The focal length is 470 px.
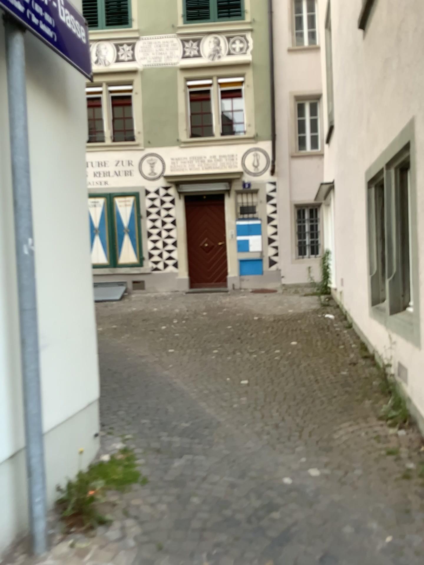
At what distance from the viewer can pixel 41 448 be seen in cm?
213

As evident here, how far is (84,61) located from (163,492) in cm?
248

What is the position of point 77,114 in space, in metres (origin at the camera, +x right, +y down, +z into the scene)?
(-0.85, -1.04, 2.92)

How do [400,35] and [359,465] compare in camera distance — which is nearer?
[359,465]

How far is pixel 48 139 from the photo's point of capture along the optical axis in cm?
254

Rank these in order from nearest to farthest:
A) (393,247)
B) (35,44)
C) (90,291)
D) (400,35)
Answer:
1. (35,44)
2. (90,291)
3. (400,35)
4. (393,247)

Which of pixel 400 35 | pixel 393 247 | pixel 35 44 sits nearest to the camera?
pixel 35 44

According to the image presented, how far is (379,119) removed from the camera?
4.42m

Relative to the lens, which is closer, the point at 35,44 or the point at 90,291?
the point at 35,44

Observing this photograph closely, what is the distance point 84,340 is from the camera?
2896 mm

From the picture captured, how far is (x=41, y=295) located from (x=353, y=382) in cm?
319

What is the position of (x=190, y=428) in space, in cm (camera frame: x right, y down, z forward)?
(-18, 115, 364)

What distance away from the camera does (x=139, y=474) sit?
8.81ft

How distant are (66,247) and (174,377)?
2575mm

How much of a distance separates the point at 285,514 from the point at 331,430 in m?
1.19

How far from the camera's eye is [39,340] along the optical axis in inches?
92.9

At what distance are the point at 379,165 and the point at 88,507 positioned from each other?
12.2 ft

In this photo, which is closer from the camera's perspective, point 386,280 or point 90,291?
point 90,291

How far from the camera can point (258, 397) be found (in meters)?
4.30

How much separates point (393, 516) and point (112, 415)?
7.40 ft

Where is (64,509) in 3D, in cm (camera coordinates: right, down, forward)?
(-75, 115, 234)

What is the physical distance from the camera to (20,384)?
215 centimetres

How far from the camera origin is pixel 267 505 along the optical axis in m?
2.56
